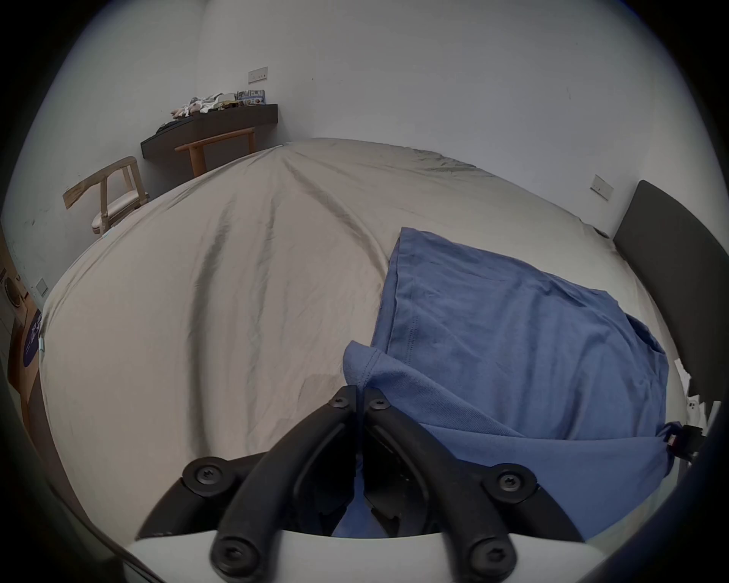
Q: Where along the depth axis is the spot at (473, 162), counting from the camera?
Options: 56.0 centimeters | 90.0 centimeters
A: 90.0 centimeters
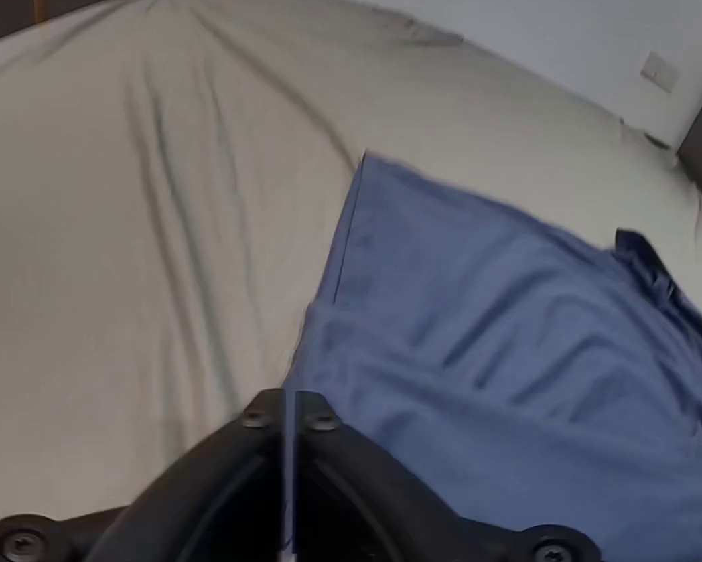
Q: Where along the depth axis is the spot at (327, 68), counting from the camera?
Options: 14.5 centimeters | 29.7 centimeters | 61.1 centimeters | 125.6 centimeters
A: 61.1 centimeters
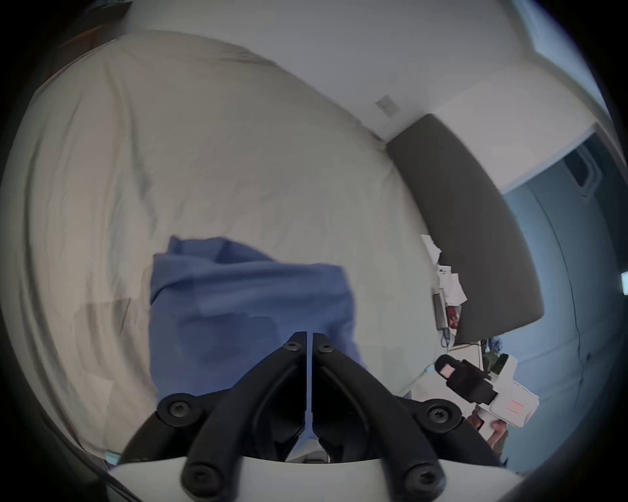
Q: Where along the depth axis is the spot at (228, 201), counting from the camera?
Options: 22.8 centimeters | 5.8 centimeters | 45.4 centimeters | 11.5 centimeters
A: 22.8 centimeters
